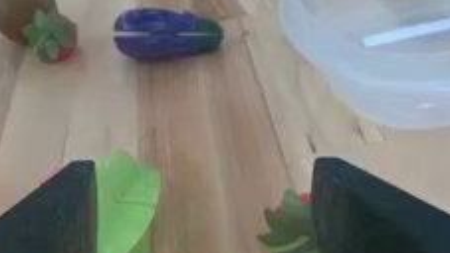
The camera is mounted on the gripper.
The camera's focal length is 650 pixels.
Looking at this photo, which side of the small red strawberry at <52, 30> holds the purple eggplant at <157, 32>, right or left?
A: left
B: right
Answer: B
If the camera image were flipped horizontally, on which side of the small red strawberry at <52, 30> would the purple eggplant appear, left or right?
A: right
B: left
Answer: B
